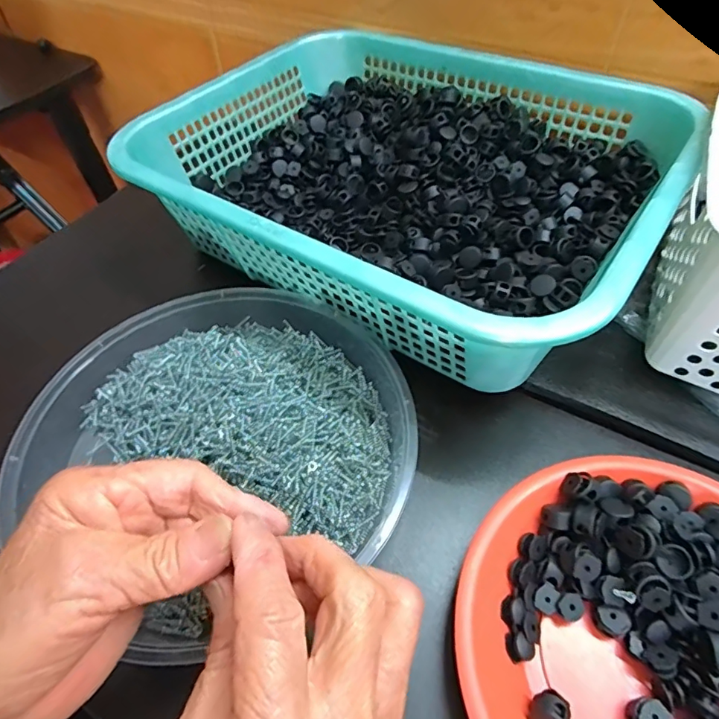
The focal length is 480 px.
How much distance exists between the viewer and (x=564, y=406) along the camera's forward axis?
326 mm

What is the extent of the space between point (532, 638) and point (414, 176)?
341 millimetres

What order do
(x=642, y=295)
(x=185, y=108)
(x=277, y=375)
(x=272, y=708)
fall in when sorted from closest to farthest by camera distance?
(x=272, y=708), (x=277, y=375), (x=642, y=295), (x=185, y=108)

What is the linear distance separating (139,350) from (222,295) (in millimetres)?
71

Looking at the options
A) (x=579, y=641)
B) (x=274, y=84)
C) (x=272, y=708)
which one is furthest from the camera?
(x=274, y=84)

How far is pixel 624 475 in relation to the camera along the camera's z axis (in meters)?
0.276

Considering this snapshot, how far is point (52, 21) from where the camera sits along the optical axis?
2.487 feet

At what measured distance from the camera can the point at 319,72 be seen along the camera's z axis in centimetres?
49.9

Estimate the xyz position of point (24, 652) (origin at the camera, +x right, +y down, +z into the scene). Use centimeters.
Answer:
(-10.5, 9.2, 15.2)

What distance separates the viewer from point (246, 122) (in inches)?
18.26

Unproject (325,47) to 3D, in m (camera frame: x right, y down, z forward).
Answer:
(-0.034, -0.309, 0.483)

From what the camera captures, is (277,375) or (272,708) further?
(277,375)

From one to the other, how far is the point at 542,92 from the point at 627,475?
0.326m

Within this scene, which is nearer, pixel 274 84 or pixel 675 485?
pixel 675 485

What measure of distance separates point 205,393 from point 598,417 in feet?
0.853

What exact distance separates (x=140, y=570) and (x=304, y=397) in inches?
6.20

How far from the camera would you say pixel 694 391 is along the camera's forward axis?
0.315 m

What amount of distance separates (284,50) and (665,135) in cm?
34.7

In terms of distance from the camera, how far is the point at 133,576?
0.170 m

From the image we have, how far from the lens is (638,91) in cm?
37.0

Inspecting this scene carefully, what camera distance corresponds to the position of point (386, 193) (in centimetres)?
41.6

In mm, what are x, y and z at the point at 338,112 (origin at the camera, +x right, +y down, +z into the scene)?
(-22, -250, 491)

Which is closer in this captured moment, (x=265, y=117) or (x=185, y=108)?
(x=185, y=108)
